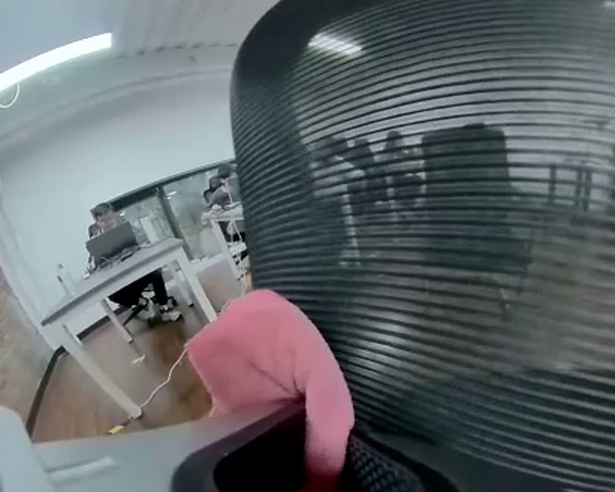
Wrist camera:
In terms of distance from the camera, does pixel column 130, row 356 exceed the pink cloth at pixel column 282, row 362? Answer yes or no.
Yes.

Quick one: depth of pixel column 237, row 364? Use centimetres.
9.9

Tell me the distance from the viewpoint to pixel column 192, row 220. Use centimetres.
324.0

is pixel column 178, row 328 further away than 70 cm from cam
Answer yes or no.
Yes.

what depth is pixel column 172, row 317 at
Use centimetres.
191.7

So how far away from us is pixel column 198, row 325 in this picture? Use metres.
1.745

